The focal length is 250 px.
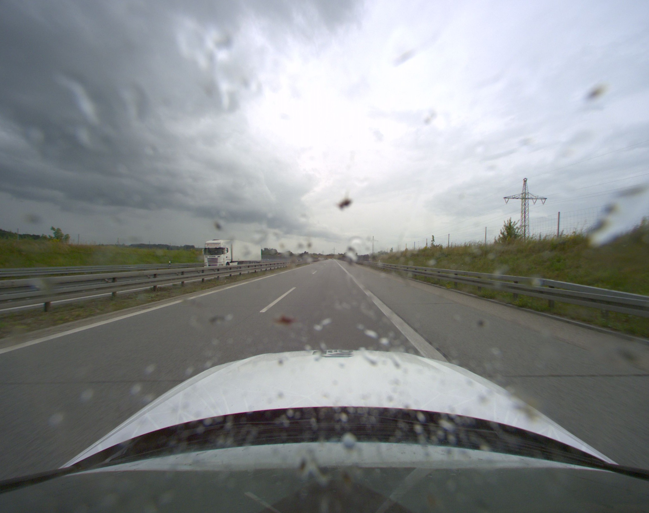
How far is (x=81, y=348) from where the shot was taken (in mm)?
4386

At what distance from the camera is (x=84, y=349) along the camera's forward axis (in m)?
4.35

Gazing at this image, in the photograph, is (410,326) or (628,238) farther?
(628,238)

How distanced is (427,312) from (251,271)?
69.5 feet

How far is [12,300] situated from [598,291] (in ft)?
44.3

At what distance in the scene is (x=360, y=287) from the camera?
12.8 m

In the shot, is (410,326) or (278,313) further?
(278,313)

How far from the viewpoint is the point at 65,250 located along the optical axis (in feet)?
80.7

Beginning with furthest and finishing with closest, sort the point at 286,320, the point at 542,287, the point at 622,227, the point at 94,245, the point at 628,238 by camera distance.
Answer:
1. the point at 94,245
2. the point at 622,227
3. the point at 628,238
4. the point at 542,287
5. the point at 286,320

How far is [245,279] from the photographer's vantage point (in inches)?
724

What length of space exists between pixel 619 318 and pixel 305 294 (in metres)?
9.21

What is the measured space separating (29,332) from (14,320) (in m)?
0.91

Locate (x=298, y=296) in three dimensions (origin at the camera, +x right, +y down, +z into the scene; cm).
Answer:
(-105, 160, 1008)

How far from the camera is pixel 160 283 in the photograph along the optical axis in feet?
35.3

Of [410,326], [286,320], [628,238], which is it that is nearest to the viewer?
[410,326]

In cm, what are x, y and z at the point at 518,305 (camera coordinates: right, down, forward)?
(591, 147, 743)

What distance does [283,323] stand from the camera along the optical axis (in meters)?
5.94

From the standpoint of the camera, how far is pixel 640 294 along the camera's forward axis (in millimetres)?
5533

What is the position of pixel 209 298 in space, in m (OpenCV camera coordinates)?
(-4.59, 1.63, 9.96)

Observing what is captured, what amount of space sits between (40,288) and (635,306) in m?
14.0

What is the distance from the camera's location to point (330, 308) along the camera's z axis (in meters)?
7.53

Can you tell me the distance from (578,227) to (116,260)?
38886 millimetres

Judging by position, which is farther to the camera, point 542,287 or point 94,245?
point 94,245
